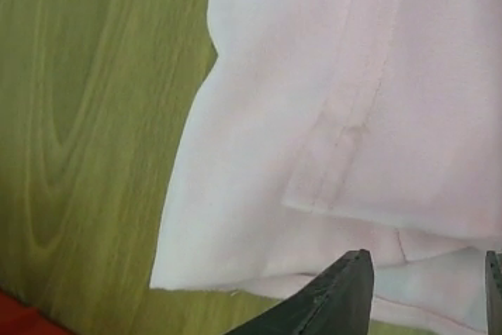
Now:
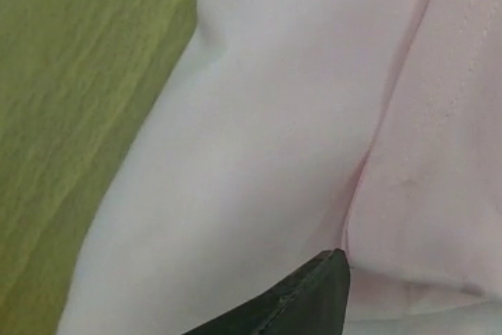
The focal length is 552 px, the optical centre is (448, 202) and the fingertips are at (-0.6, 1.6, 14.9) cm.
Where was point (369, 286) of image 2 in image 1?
[366, 235]
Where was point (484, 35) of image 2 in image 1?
out of view
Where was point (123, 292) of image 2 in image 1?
[191, 252]
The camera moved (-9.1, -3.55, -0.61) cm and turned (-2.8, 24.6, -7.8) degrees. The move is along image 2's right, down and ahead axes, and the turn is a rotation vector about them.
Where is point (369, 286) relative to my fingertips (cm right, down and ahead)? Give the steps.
In image 1: (366, 235)
Lens distortion: small
Corrected for the turn = (366, 235) rotated by (2.8, -24.6, 7.8) degrees = (87, 179)
Disparity in x = 87 - 369 = -282 px
Pixels from centre = 87 - 448 = -361 px
Depth = (focal length · move right - pixels from centre · move ahead) / disparity = (552 · (-9.1) - (-361) · (-0.61)) / (-282) = (-5023.2 - 220.21) / (-282) = -5243.41 / (-282) = 18.6 cm
Right of the camera = (x - centre x) · depth / focal length = (369 - 448) · 18.6 / 552 = -2.7 cm
Down from the camera = (y - centre y) · depth / focal length = (286 - 202) · 18.6 / 552 = 2.8 cm
From the fingertips = (right, down, depth) - fingertips = (-2.7, 2.8, 18.6) - (-0.6, 1.6, 14.9) = (-2.1, 1.2, 3.7) cm
Between the fingers? no
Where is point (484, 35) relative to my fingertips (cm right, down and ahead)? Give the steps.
In image 1: out of view, so can't triangulate
Depth ≈ 17.3 cm
Right of the camera = (x - centre x) · depth / focal length = (484 - 448) · 17.3 / 552 = 1.1 cm
Down from the camera = (y - centre y) · depth / focal length = (35 - 202) · 17.3 / 552 = -5.2 cm
From the fingertips = (right, down, depth) - fingertips = (1.1, -5.2, 17.3) - (-0.6, 1.6, 14.9) = (1.7, -6.8, 2.4) cm
Between the fingers? no
